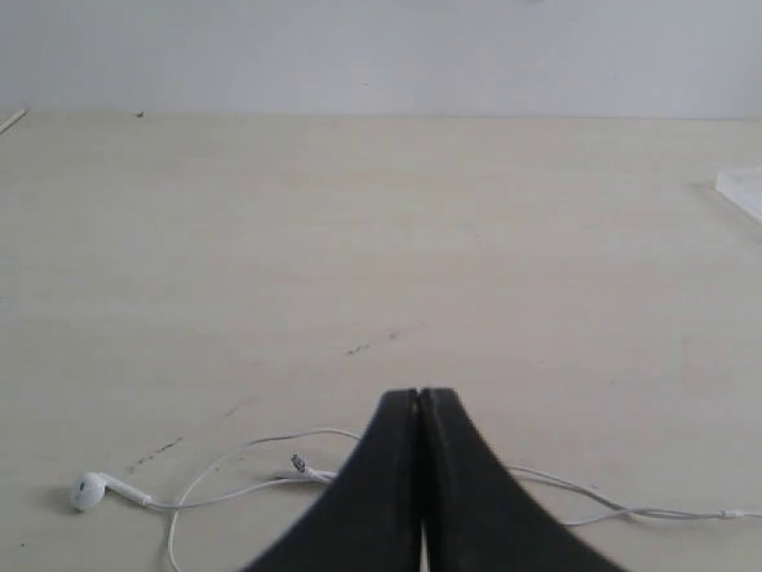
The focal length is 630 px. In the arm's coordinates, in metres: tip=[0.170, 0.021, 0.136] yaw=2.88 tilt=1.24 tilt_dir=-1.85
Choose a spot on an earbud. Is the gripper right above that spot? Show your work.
Earbud: pixel (87, 492)
Going straight down, the gripper lands: below the picture
Gap right in the picture ≈ -0.140 m
Gap up in the picture ≈ 0.090 m
Picture right, in the arm's axes = (cos(yaw), sin(yaw)) = (cos(2.88), sin(2.88)) = (-0.966, 0.259)
Picture up, in the arm's axes = (-sin(yaw), cos(yaw)) = (-0.259, -0.966)
Move = gap right · picture right + gap up · picture up = -0.140 · (-0.966, 0.259) + 0.090 · (-0.259, -0.966) = (0.112, -0.123) m
Goal = tip + move = (0.170, 0.021) + (0.112, -0.123) = (0.282, -0.102) m
Distance to move = √(0.112² + (-0.123)²) = 0.166 m
Lined up (within 0.02 m)? 0.166 ≥ 0.02, so no
